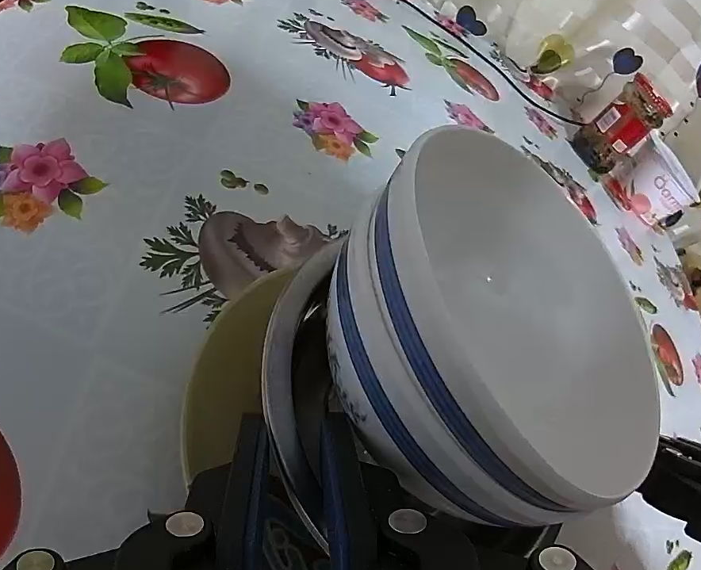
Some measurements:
Straight-line distance, the cream-yellow plate at (214, 392) to the pale oilcloth at (40, 265), in metres? Digits only.
0.09

At what distance from the camera does the pale oilcloth at (40, 265) appear, in metres? Digits only.
0.16

Which of the spot at (40, 82) and the grey-rimmed patterned plate at (285, 376) is at the greater distance from the camera?
spot at (40, 82)

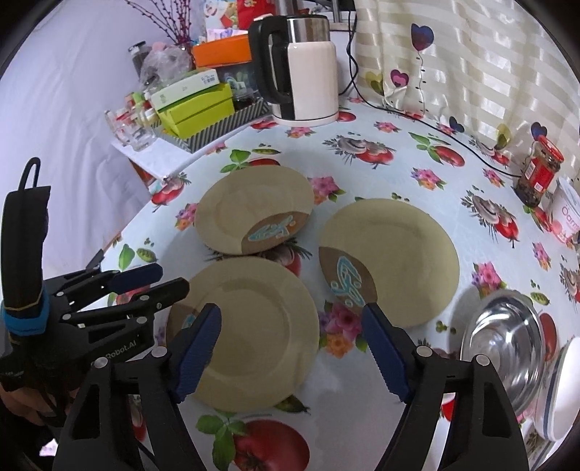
Straight-line distance, the spot at (114, 281) to the white kettle at (301, 69), in metres? Digits only.
0.41

At what distance from the camera does the white kettle at (301, 69) appear, in metres? Digits only.
0.30

Which of the spot at (329, 195) and the spot at (387, 134) is at the greater distance from the camera?
spot at (387, 134)

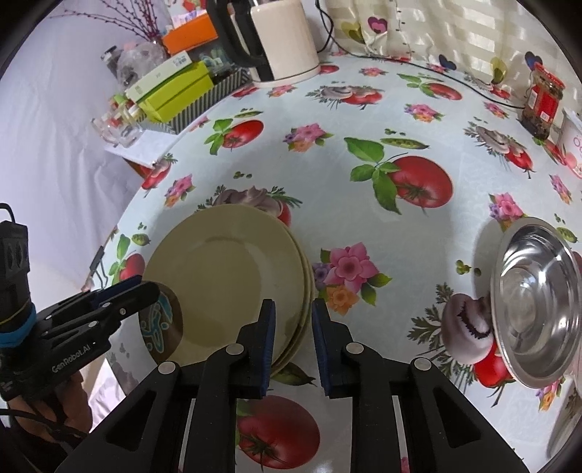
Straight-line distance, the spot at (297, 165) to the blue drawing at (162, 320), in metres? Digits only.
0.20

At what distance from the camera does the blue drawing at (162, 320) appear, in metres? Digits only.
0.15

Which of the spot at (297, 165) and the spot at (141, 180) is at the greater distance from the camera?
spot at (141, 180)

